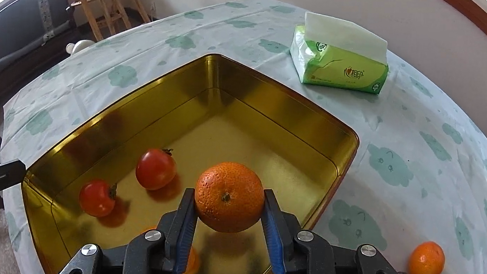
Give your best guess for how wide the orange at column 229, row 193 is.

The orange at column 229, row 193: about 3.5 centimetres.

